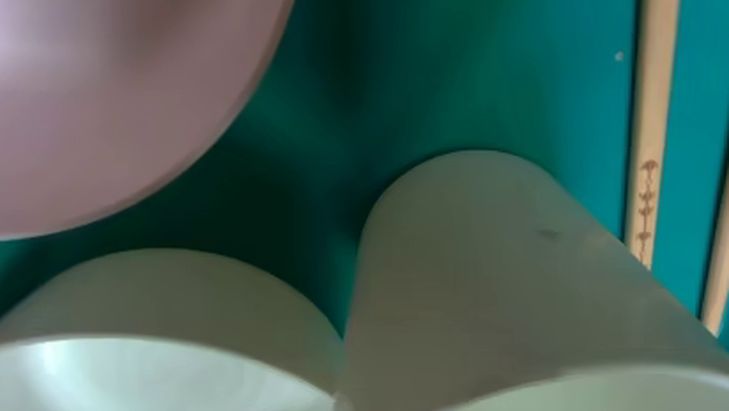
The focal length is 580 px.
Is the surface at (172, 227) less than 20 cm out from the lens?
yes
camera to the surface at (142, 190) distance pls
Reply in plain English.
From the viewpoint of this photo, the surface at (142, 190) is 9.5 cm away.
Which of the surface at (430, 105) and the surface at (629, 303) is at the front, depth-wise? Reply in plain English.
Between the surface at (430, 105) and the surface at (629, 303), the lens is nearest to the surface at (629, 303).
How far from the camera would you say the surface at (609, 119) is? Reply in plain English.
The distance between the lens and the surface at (609, 119) is 14.1 cm.
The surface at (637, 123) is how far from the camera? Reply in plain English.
Looking through the camera, the surface at (637, 123) is about 14.0 cm away.
